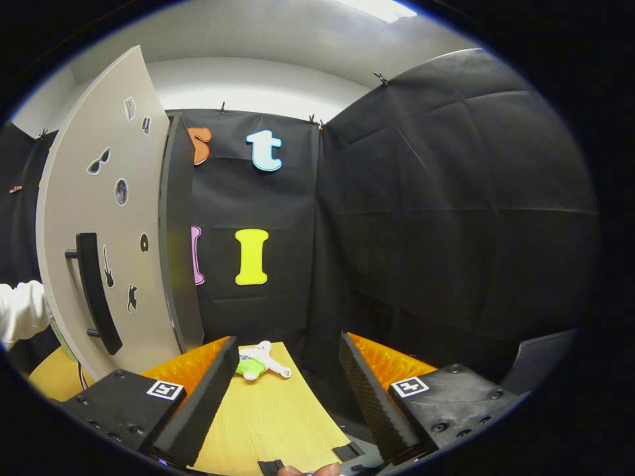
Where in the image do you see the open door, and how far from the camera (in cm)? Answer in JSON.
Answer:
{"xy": [105, 219], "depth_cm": 15.8}

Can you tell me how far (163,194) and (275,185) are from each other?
648mm

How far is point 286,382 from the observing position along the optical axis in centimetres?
55.1

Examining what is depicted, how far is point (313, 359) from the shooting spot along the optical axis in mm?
1002

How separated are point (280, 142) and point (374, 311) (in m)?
0.947

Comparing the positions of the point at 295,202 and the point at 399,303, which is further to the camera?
the point at 295,202

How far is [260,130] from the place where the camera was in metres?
0.904

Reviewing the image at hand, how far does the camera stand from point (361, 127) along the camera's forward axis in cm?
72.7

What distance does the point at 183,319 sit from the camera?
0.412m

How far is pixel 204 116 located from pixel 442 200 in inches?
40.79

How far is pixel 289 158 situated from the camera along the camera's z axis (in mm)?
989

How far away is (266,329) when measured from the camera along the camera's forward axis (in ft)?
3.160

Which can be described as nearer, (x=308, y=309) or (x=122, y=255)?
(x=122, y=255)

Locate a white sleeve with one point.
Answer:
(14, 308)

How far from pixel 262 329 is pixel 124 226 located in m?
0.921

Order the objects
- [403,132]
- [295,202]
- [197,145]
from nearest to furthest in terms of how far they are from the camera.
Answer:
[403,132], [197,145], [295,202]

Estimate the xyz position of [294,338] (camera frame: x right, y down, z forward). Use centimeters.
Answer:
(-11.1, 62.0, 104.1)

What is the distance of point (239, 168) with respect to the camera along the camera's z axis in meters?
0.862

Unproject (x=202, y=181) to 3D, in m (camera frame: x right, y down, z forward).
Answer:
(-0.481, -0.281, 0.786)
